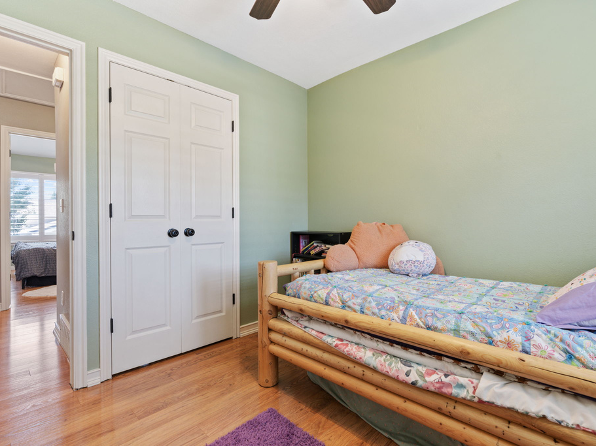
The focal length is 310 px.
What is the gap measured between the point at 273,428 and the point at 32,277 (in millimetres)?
5207

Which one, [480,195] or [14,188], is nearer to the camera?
[480,195]

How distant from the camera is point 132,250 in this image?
218cm

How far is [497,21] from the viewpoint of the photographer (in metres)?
2.09

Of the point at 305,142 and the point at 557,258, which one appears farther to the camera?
the point at 305,142

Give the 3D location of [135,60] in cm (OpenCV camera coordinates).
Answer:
(-114, -114, 217)

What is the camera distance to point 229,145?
2712mm

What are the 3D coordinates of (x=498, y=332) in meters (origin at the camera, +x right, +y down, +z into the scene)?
(0.72, 0.39, 1.07)

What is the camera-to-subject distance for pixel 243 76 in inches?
112

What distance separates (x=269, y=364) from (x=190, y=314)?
89 cm

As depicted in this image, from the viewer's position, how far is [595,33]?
1.75 meters

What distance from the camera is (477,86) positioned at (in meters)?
2.19

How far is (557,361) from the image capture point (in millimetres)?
948

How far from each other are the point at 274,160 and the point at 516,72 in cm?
206

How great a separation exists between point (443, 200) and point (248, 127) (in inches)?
72.2

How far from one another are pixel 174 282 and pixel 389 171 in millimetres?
2021

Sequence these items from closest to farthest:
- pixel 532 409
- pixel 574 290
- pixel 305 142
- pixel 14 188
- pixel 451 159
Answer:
pixel 532 409 → pixel 574 290 → pixel 451 159 → pixel 305 142 → pixel 14 188

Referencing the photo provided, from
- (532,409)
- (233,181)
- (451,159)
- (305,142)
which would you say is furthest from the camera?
(305,142)

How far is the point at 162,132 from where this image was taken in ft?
7.56

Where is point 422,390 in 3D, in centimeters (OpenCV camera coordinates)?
(50, 68, 122)

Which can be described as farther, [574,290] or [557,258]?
[557,258]

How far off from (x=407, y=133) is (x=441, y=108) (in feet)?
1.04

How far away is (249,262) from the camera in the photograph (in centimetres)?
290
